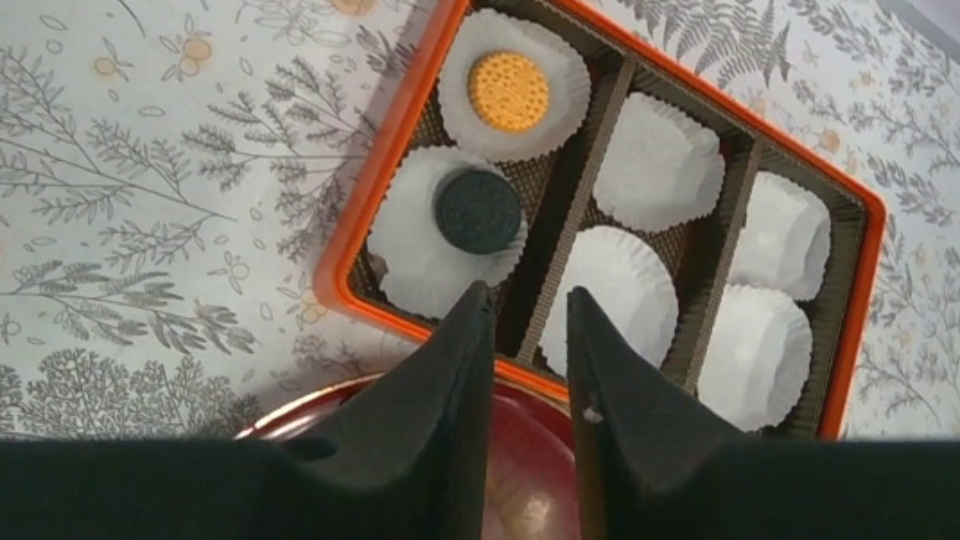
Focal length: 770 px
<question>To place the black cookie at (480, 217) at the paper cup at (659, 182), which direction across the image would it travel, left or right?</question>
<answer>Right</answer>
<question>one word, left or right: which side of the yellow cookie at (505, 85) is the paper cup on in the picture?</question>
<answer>Right</answer>
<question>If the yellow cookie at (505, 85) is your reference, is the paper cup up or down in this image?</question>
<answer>Down</answer>
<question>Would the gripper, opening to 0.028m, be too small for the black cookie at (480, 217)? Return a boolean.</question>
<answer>True</answer>
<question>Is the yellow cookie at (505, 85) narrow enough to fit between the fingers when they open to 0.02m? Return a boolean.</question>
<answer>False</answer>
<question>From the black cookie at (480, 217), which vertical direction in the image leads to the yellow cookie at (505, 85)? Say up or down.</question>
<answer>Up</answer>
